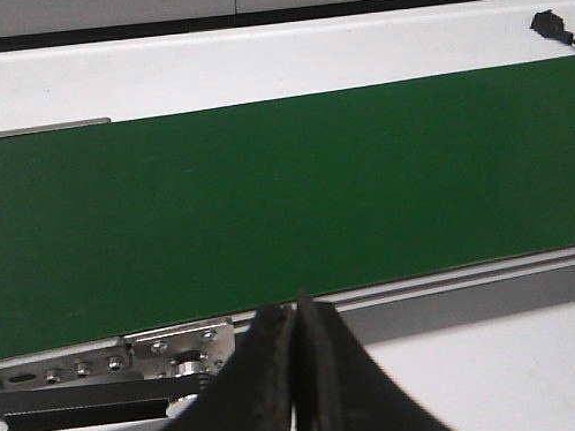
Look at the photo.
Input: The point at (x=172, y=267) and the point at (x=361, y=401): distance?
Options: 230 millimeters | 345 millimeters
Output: 230 millimeters
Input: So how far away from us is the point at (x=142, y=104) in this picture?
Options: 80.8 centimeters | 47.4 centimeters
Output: 47.4 centimeters
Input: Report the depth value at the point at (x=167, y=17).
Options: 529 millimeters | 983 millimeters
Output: 529 millimeters
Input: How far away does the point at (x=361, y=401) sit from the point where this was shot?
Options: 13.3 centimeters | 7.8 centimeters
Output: 7.8 centimeters
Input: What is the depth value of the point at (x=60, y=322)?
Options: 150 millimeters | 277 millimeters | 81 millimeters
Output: 277 millimeters
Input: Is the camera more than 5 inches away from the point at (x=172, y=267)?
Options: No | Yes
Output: Yes
